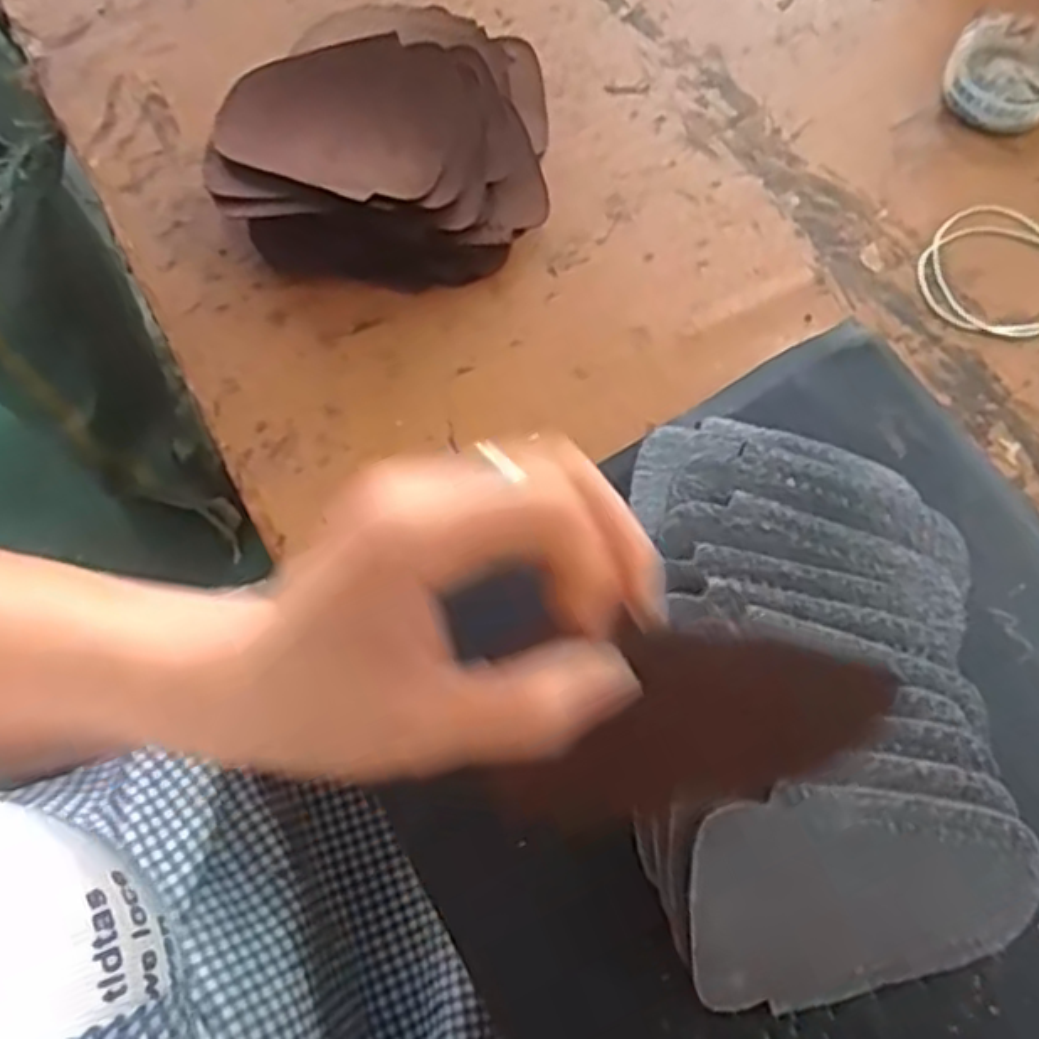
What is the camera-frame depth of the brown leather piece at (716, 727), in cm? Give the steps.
Opposite edges: (481, 774), (899, 682)
Actual size parallel to the image plane ≈ 13.3 cm
Apparent size = √((899 − 481)² + (774 − 682)²) = 428 px
Focal length ≈ 980 px
Depth = focal length × actual size ÷ apparent size = 980 × 13.3 ÷ 428 = 30.5 cm
